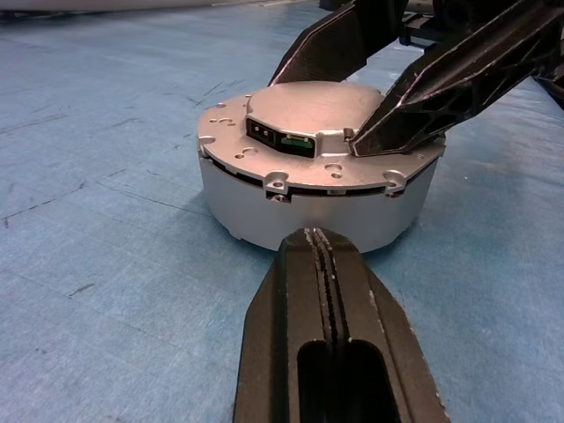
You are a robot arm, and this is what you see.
Estimate depth: the spot at pixel (348, 272). Use centimeters. Say it as you would aloud.
Answer: seven centimetres
Find the depth of the spot at pixel (542, 300). Use centimeters. Say it as you would aloud.
Answer: eleven centimetres
Depth of the motor housing located at (300, 207) from the viewer, in centimeters? Say it as you would aloud.
Answer: ten centimetres
how far away is the spot at pixel (38, 405) from the camera in this shot
Use centimeters. Say it as you would aloud.
Answer: eight centimetres
